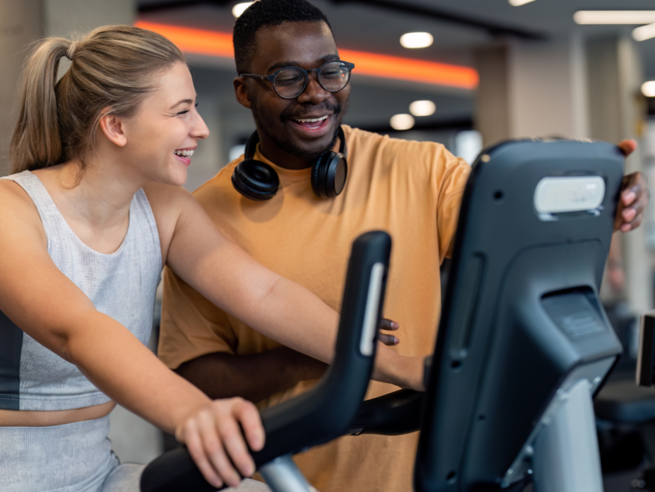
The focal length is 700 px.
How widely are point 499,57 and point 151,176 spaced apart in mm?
5954

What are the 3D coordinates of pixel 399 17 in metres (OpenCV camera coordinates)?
(0.56, -1.78, 5.41)

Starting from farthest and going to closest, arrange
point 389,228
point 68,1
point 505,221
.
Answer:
point 68,1
point 389,228
point 505,221

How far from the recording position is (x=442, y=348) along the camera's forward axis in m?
0.64

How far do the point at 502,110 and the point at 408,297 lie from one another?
550 cm

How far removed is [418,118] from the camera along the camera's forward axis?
12535 mm

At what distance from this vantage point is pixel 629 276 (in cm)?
637

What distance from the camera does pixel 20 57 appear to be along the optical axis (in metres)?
2.82

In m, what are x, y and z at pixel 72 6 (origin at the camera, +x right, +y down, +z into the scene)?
(-1.11, -1.04, 3.05)

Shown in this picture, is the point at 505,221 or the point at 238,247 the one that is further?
the point at 238,247

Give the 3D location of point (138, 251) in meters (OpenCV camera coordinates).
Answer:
(-0.30, 0.01, 1.11)

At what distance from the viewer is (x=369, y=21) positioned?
552cm

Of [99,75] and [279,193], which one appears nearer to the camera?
[99,75]

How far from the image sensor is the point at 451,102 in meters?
10.2

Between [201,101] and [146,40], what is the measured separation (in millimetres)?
8366

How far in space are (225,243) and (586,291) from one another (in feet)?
2.08

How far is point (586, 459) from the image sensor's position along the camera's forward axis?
27.6 inches

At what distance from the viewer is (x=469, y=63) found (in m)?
7.52

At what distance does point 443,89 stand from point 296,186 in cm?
761

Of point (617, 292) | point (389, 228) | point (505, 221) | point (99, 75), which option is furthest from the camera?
point (617, 292)

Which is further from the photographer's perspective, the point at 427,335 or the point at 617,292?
the point at 617,292

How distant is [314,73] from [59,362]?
63cm

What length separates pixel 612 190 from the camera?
713mm
